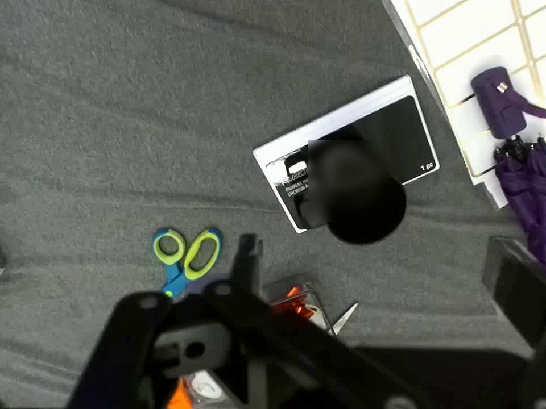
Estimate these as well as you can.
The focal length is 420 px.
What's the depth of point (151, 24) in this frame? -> Roughly 436 millimeters
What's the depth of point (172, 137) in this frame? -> Roughly 489 millimeters
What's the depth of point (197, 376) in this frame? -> Roughly 583 millimeters
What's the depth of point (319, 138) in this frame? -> Roughly 489 millimeters
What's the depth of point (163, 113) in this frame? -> Roughly 477 millimeters
